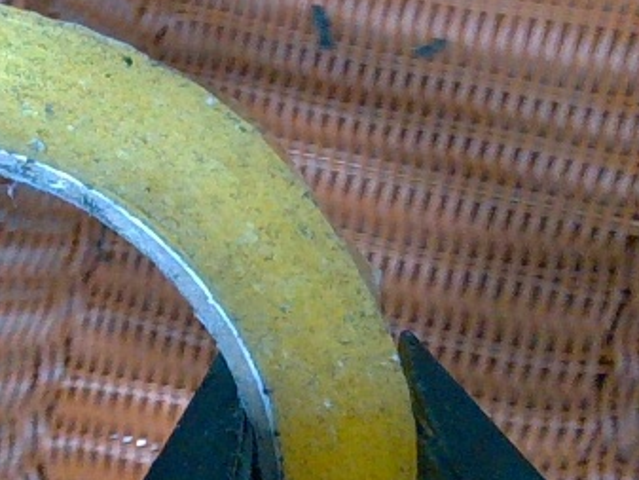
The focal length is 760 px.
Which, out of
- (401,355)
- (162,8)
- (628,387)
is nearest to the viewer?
(401,355)

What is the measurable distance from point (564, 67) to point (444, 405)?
0.191 m

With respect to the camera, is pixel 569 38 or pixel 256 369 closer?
pixel 256 369

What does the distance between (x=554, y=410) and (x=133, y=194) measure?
198mm

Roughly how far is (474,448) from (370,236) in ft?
0.560

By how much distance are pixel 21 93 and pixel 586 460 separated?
0.219 meters

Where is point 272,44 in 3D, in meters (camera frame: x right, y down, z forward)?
(-0.016, -0.068, 0.257)

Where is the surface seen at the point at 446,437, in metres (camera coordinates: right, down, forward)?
(0.013, 0.020, 0.081)

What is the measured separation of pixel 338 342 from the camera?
0.269 ft

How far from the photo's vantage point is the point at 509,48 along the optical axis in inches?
9.90

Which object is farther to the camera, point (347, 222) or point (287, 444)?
point (347, 222)

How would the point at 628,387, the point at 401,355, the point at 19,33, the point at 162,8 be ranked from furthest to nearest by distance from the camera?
the point at 162,8
the point at 628,387
the point at 401,355
the point at 19,33

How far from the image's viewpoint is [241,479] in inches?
3.16

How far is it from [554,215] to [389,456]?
0.588 ft

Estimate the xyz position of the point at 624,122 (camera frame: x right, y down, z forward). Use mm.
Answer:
(97, -38, 250)

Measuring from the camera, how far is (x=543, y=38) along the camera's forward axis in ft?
0.825

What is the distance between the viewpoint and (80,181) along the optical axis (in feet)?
0.248

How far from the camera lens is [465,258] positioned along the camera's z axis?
247 mm

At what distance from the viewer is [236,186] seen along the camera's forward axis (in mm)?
79

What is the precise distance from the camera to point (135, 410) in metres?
0.250

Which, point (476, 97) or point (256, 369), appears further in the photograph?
point (476, 97)

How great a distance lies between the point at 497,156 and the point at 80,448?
16.8 centimetres

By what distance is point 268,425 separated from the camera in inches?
3.22
